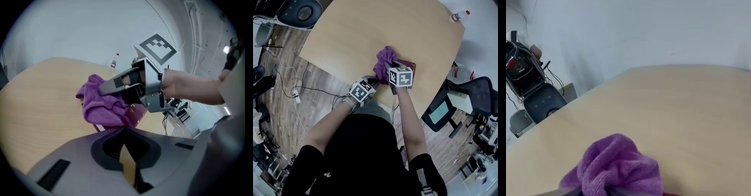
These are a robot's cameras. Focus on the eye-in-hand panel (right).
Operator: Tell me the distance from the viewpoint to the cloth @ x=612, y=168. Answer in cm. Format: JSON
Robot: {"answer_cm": 9.5}
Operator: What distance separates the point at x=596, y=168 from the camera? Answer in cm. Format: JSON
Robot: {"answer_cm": 8.8}
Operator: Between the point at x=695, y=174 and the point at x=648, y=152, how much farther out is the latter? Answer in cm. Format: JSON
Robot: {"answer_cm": 5.4}
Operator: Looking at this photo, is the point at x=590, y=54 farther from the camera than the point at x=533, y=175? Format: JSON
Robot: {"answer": true}
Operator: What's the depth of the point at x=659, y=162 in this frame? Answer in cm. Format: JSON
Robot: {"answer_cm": 17.0}
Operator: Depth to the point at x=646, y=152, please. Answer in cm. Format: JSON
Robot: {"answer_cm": 19.5}
